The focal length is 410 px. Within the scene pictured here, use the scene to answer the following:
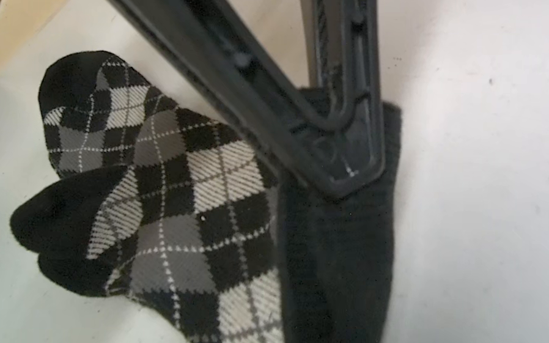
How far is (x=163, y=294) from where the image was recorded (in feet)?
0.53

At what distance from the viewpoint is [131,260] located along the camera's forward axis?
18.4 centimetres

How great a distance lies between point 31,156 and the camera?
35.2 cm

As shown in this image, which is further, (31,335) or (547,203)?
(31,335)

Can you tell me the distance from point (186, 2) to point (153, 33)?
0.01 m

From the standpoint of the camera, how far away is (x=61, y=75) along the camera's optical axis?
0.30 metres

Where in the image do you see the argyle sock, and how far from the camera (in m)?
(185, 213), 0.178 m

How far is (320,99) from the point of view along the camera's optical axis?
0.09 meters

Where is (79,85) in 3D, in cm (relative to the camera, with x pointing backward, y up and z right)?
(-29.6, 5.3, -12.0)

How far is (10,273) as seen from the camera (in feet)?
0.88

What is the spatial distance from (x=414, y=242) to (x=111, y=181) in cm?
14.7

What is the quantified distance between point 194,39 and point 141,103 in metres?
0.21

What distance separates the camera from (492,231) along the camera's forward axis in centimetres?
10.7

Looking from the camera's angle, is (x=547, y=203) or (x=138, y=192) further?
(x=138, y=192)

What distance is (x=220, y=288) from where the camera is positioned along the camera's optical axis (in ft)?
0.49

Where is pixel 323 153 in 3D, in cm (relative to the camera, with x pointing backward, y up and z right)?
(-8.1, 0.3, 1.0)

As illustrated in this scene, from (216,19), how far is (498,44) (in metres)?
0.11

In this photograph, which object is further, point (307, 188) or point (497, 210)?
point (497, 210)
